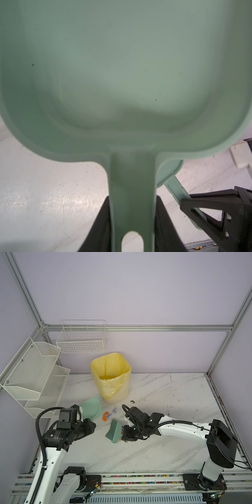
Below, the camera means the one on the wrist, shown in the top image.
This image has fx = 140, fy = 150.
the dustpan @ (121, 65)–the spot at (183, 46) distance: 4.3 centimetres
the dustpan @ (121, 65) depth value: 9.6 centimetres
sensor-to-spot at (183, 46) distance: 9.1 centimetres
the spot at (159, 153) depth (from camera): 7.6 centimetres
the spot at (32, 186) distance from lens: 22.0 centimetres
